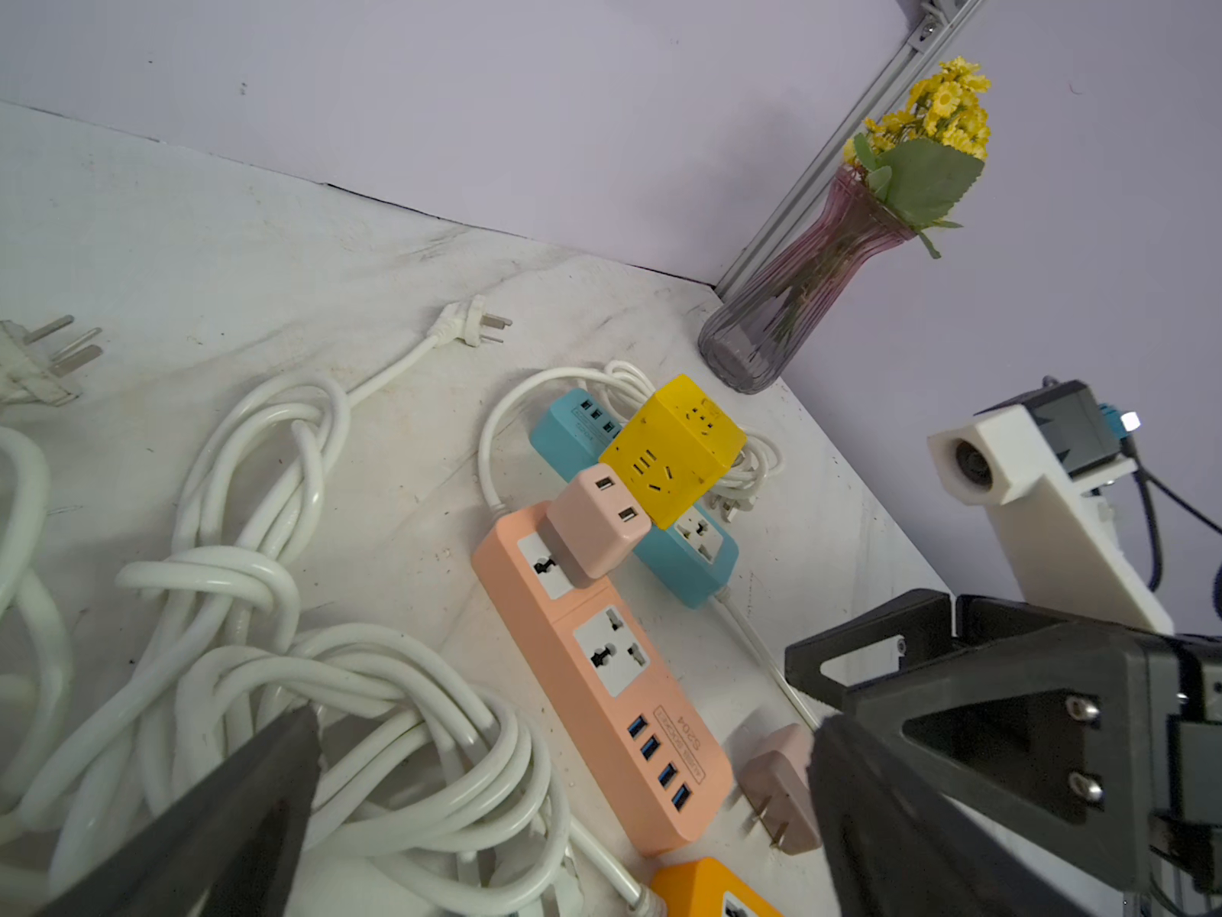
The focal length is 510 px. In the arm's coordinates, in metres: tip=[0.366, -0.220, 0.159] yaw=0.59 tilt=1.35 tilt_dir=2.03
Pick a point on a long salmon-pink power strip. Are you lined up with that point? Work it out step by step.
Long salmon-pink power strip: at (604, 676)
Spot straight below the gripper: (388, 886)
Offset right in the picture ~ 0.079 m
Offset up in the picture ~ 0.079 m
Picture right, in the arm's axes = (cos(yaw), sin(yaw)) = (cos(0.59), sin(0.59)) = (0.831, 0.556)
Picture up, in the arm's axes = (-sin(yaw), cos(yaw)) = (-0.556, 0.831)
Move = offset right * picture right + offset up * picture up = 0.079 * (0.831, 0.556) + 0.079 * (-0.556, 0.831) = (0.022, 0.110) m
Target = tip + move = (0.366, -0.220) + (0.022, 0.110) = (0.388, -0.110) m
Distance to move = sqrt(0.022**2 + 0.110**2) = 0.112 m
Lined up (within 0.02 m)? 0.112 >= 0.02, so no
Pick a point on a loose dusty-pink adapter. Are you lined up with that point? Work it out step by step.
Loose dusty-pink adapter: at (777, 781)
Spot straight below the gripper: (388, 886)
Offset right in the picture ~ 0.186 m
Offset up in the picture ~ 0.056 m
Picture right, in the arm's axes = (cos(yaw), sin(yaw)) = (cos(0.59), sin(0.59)) = (0.831, 0.556)
Picture up, in the arm's axes = (-sin(yaw), cos(yaw)) = (-0.556, 0.831)
Move = offset right * picture right + offset up * picture up = 0.186 * (0.831, 0.556) + 0.056 * (-0.556, 0.831) = (0.123, 0.150) m
Target = tip + move = (0.366, -0.220) + (0.123, 0.150) = (0.489, -0.070) m
Distance to move = sqrt(0.123**2 + 0.150**2) = 0.194 m
Lined up (within 0.02 m)? 0.194 >= 0.02, so no
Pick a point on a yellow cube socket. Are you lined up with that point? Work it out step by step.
Yellow cube socket: at (672, 449)
Spot straight below the gripper: (388, 886)
Offset right in the picture ~ 0.104 m
Offset up in the picture ~ 0.196 m
Picture right, in the arm's axes = (cos(yaw), sin(yaw)) = (cos(0.59), sin(0.59)) = (0.831, 0.556)
Picture up, in the arm's axes = (-sin(yaw), cos(yaw)) = (-0.556, 0.831)
Move = offset right * picture right + offset up * picture up = 0.104 * (0.831, 0.556) + 0.196 * (-0.556, 0.831) = (-0.023, 0.221) m
Target = tip + move = (0.366, -0.220) + (-0.023, 0.221) = (0.343, 0.001) m
Distance to move = sqrt((-0.023)**2 + 0.221**2) = 0.222 m
Lined up (within 0.02 m)? 0.222 >= 0.02, so no
